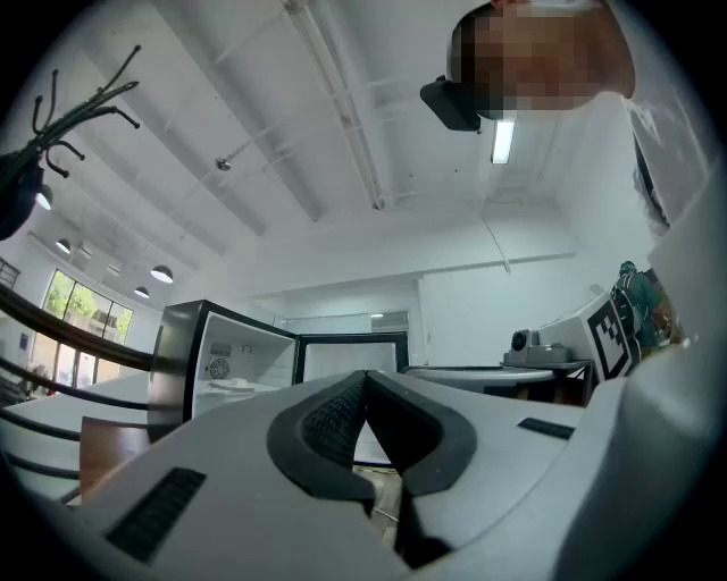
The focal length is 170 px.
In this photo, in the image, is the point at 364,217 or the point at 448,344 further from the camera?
the point at 364,217

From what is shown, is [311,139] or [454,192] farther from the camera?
[454,192]

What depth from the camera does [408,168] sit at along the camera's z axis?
265.5cm

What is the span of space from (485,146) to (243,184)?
177.05 inches

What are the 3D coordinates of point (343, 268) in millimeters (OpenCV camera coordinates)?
(-395, -384, 3133)

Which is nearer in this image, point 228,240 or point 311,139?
point 311,139

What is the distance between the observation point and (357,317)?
177.45 inches

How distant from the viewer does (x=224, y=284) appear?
413.4 centimetres

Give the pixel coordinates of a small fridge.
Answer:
(181, 351)

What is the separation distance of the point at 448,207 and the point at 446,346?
257.8 cm

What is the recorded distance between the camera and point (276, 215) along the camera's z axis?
364.5 centimetres

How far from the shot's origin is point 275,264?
3.689 meters

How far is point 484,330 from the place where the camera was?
86.04 inches

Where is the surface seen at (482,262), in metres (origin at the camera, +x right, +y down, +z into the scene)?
(1.884, -0.426, 2.433)

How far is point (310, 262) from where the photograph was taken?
11.160ft

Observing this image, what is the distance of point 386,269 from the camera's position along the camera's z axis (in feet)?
9.451

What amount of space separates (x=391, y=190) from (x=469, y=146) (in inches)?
62.35

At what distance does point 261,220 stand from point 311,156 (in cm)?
219.7
